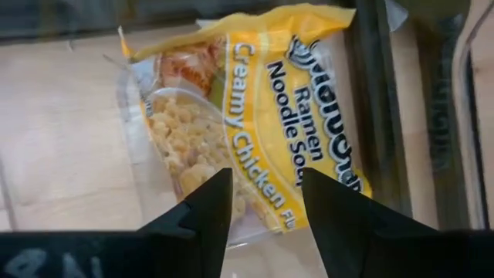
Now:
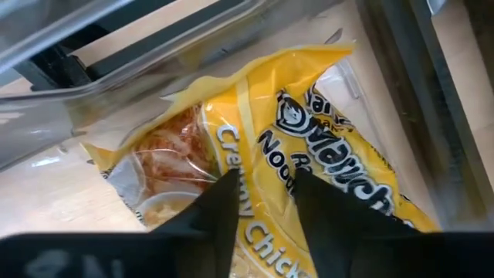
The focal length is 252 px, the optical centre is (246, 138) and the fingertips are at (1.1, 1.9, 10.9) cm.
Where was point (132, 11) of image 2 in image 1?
out of view
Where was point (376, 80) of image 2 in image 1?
[343, 71]
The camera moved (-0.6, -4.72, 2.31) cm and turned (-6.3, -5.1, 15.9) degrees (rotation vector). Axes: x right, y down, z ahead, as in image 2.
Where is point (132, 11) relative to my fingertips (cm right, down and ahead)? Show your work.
Same point in image 1: out of view, so can't triangulate
Depth ≈ 11.1 cm
Right of the camera = (x - centre x) × depth / focal length = (132 - 246) × 11.1 / 252 = -5.0 cm
Down from the camera = (y - centre y) × depth / focal length = (11 - 138) × 11.1 / 252 = -5.6 cm
Offset = (right, down, depth) - fingertips = (-5.0, -5.6, 11.1) - (1.1, 1.9, 10.9) = (-6.1, -7.5, 0.2) cm
Between the fingers? no
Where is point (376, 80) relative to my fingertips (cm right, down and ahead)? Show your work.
Same point in image 1: (343, 71)
Lens distortion: small
Corrected for the turn = (343, 71) rotated by (6.3, 5.1, -15.9) degrees = (346, 8)
Parallax in y = 8 - 80 = -72 px
Pixels from centre = 8 - 138 = -130 px
Depth = (focal length × move down - pixels from centre × move ahead) / parallax = (252 × (-4.72) - (-130) × 2.31) / (-72) = (-1189.44 - (-300.3)) / (-72) = -889.14 / (-72) = 12.3 cm
Right of the camera = (x - centre x) × depth / focal length = (376 - 246) × 12.3 / 252 = 6.3 cm
Down from the camera = (y - centre y) × depth / focal length = (80 - 138) × 12.3 / 252 = -2.8 cm
Offset = (right, down, depth) - fingertips = (6.3, -2.8, 12.3) - (1.1, 1.9, 10.9) = (5.2, -4.7, 1.4) cm
Between the fingers? no
